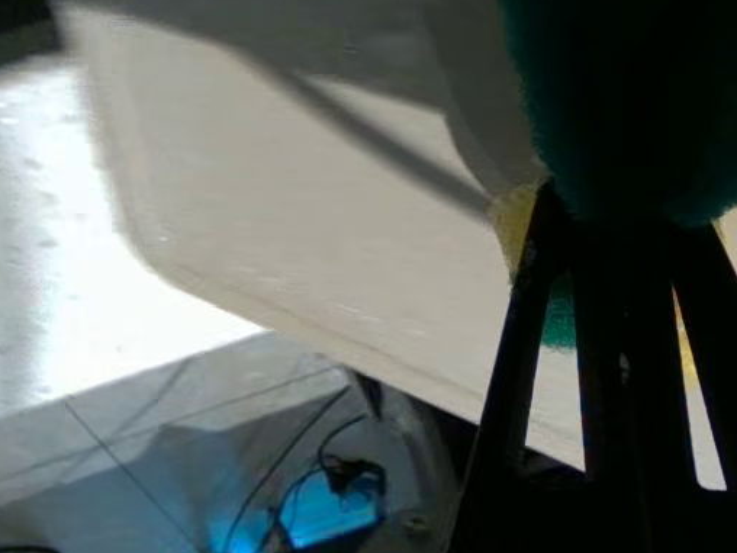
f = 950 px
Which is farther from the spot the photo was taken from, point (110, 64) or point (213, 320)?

point (213, 320)

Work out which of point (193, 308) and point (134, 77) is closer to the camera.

point (134, 77)

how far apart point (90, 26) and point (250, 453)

1601 mm

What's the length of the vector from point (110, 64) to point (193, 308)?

80 mm

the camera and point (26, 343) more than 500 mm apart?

no

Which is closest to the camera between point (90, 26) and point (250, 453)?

point (90, 26)

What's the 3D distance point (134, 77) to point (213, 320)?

83 mm

